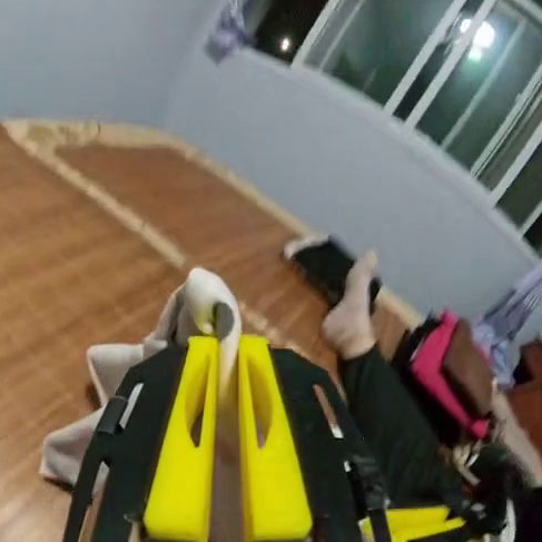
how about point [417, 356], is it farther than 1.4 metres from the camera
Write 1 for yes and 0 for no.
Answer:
0
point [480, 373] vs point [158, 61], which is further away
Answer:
Point [158, 61]
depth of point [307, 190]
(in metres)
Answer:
2.37 metres
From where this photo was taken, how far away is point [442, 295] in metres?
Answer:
2.22 metres
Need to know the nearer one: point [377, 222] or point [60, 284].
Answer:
Point [60, 284]
